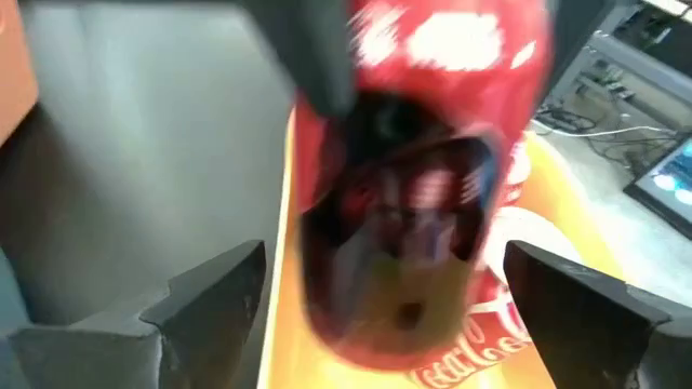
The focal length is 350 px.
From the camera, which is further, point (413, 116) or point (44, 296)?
point (44, 296)

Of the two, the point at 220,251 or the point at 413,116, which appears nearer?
the point at 413,116

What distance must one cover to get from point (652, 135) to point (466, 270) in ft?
9.152

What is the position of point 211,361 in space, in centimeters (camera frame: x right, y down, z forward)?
(-3.0, 3.6, 7.5)

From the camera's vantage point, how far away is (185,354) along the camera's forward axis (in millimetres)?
66

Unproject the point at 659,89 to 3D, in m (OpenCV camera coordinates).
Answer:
(1.834, -0.634, 2.062)

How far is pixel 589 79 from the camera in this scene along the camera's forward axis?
244.8cm

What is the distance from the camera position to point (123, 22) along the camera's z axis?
0.434 metres

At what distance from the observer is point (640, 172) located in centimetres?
205.3

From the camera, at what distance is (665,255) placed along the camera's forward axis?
164.9 cm

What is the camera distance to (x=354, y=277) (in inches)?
4.00

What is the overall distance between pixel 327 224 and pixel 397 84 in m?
0.042

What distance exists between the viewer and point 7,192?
24.9 cm

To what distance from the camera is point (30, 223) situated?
0.783 ft

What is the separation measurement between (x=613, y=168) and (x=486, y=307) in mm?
2478

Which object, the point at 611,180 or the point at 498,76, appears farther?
the point at 611,180

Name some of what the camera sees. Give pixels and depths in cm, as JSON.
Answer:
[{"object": "held can", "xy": [422, 162], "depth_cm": 8.3}]

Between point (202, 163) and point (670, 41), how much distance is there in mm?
2810
